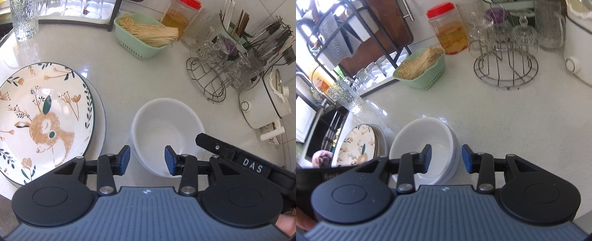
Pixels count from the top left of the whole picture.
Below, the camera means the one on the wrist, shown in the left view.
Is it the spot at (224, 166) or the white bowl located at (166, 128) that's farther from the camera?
white bowl located at (166, 128)
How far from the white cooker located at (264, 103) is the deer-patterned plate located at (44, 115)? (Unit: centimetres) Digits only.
56
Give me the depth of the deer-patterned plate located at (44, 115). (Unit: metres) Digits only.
0.16
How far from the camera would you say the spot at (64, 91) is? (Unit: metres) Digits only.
0.19
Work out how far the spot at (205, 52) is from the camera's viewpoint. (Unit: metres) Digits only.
0.32
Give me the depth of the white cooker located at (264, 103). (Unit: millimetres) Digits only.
334
